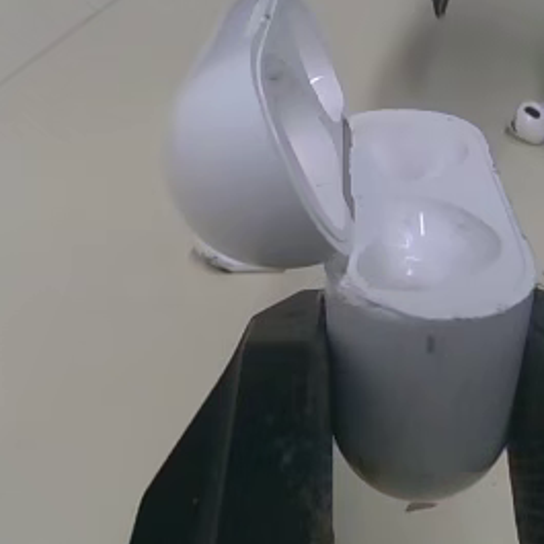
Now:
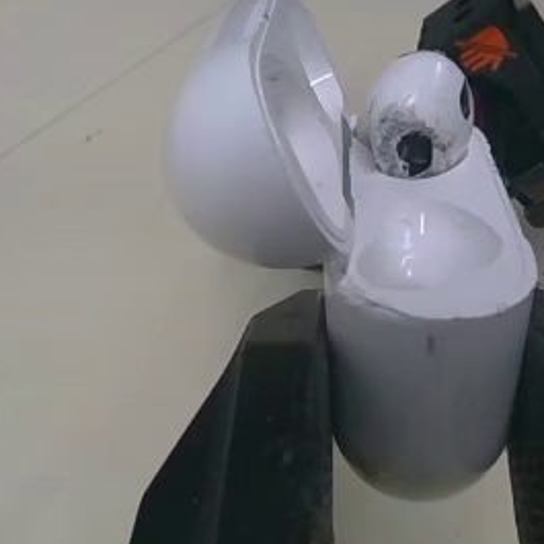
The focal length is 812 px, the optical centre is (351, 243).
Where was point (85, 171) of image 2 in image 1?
out of view
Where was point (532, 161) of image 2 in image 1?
hidden
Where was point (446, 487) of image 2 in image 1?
on the gripper
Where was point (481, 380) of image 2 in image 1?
on the gripper
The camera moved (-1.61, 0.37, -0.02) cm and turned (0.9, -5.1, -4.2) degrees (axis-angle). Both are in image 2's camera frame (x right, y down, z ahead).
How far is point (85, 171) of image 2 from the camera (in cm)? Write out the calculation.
Match in image 1: out of view, so can't triangulate
Depth by eye ≈ 30.7 cm
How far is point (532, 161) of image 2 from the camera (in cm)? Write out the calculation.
Match in image 1: hidden, so can't triangulate
Depth by eye ≈ 19.3 cm
